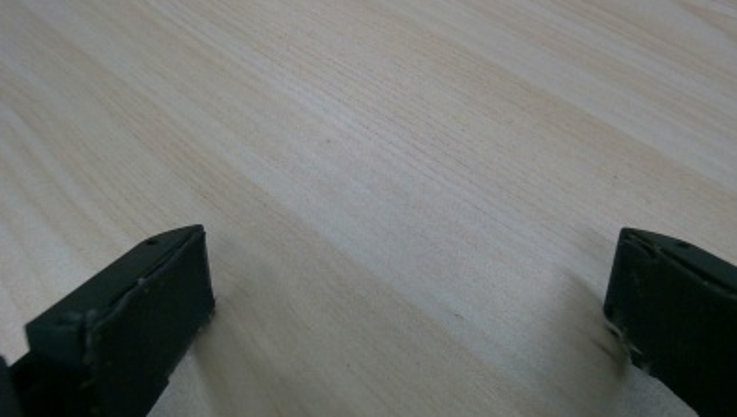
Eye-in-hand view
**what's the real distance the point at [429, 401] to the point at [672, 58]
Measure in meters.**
Approximately 0.137 m

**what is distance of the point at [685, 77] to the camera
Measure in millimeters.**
Approximately 132 mm

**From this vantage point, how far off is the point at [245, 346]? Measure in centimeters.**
Approximately 9.5 cm

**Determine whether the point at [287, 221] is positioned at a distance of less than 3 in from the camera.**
No

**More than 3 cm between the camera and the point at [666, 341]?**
Yes

